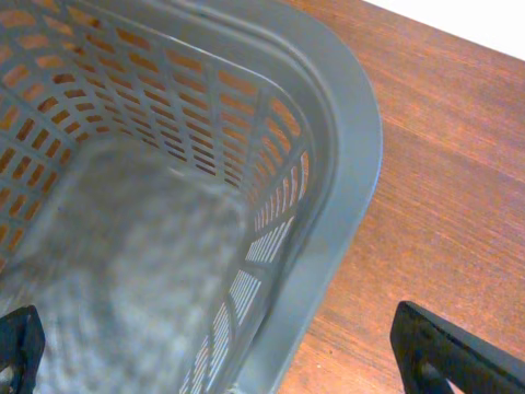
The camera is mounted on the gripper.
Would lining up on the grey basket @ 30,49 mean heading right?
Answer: no
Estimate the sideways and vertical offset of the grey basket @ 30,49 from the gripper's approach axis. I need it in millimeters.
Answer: left 153mm, up 55mm
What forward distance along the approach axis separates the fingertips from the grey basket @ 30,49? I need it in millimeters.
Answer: 236mm
